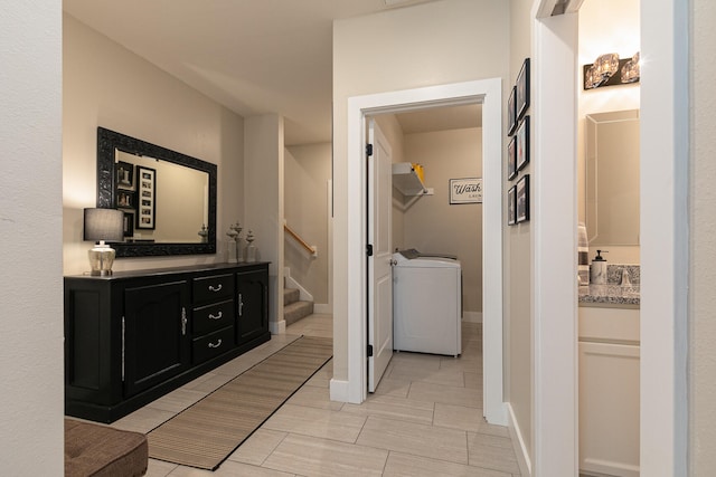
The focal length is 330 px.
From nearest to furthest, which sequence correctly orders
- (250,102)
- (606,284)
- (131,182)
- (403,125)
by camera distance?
(606,284)
(131,182)
(250,102)
(403,125)

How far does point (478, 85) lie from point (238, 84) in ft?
7.99

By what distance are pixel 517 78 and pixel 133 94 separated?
9.81 feet

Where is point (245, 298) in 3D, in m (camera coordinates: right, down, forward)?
(-1.17, 0.63, 3.45)

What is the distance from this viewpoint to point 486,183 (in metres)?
2.11

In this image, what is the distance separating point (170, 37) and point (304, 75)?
1.15m

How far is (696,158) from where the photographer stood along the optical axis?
48cm

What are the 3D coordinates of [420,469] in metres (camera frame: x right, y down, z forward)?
(0.31, 1.15, 1.65)

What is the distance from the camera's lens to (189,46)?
108 inches

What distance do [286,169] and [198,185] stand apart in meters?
2.16

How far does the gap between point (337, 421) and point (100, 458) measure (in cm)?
133

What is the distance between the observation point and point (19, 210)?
59 centimetres

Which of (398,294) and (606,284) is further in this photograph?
(398,294)

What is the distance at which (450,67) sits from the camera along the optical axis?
85.5 inches

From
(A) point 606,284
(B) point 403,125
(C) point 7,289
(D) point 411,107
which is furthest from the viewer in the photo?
(B) point 403,125

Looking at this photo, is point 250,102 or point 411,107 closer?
point 411,107

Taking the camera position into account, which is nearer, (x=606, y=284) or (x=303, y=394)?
(x=606, y=284)

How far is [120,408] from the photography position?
2133 mm

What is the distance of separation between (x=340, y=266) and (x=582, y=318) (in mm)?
1446

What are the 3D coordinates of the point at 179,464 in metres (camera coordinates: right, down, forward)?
(-0.90, 1.15, 1.68)

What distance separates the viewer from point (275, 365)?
3027 mm

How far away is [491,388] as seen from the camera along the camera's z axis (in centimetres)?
209

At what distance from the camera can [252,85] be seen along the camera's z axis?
341 centimetres
